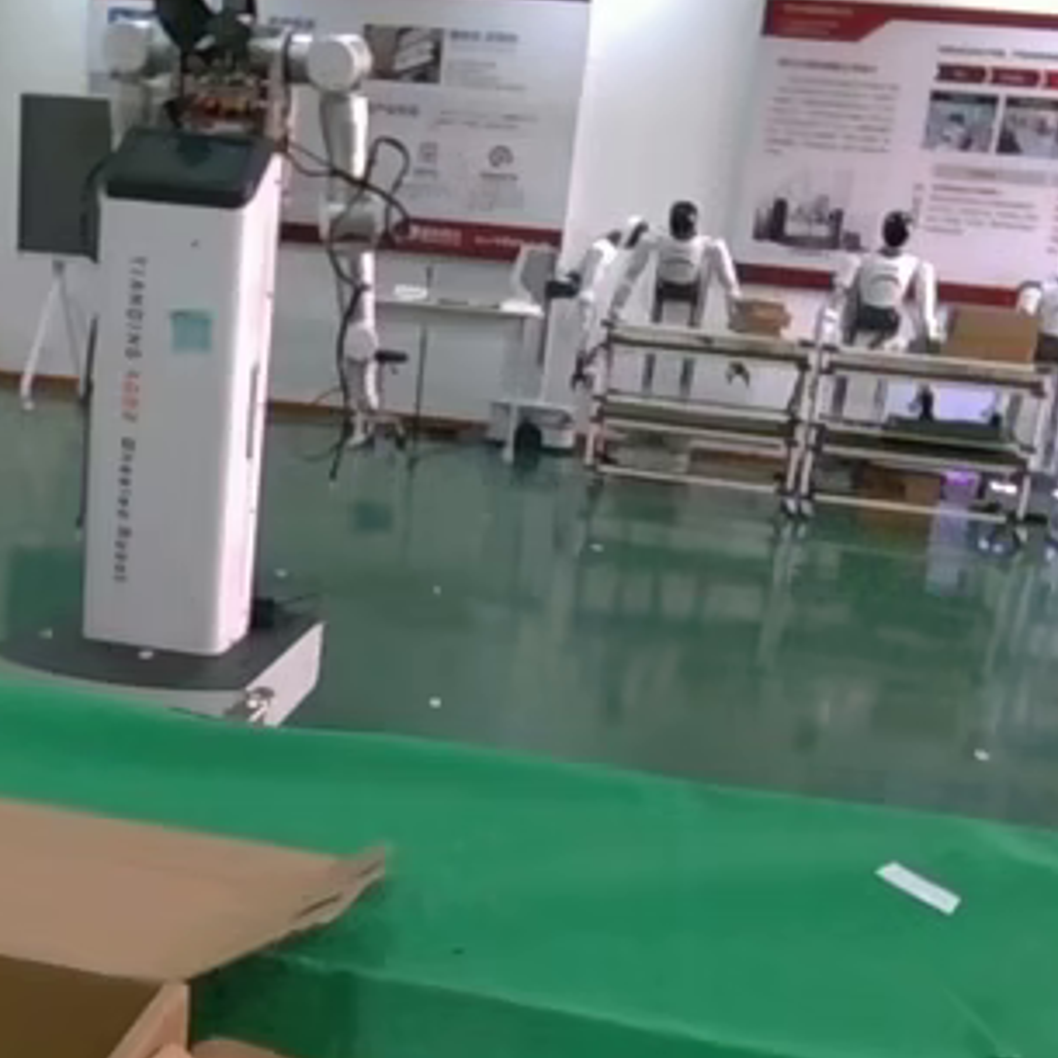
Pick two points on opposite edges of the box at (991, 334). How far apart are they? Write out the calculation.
Real size ≈ 36.4 cm
Opposite edges: (947, 328), (1036, 341)
Apparent size = √((1036 − 947)² + (341 − 328)²) = 90 px
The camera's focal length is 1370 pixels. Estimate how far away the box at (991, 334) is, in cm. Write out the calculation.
Distance from the camera = focal length × real size / apparent size = 1370 × 36.4 / 90 = 554.1 cm
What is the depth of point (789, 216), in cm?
626.6
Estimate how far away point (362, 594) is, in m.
4.207
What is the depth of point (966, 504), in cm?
598.2
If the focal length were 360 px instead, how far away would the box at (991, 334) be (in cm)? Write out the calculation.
Distance from the camera = focal length × real size / apparent size = 360 × 36.4 / 90 = 145.6 cm
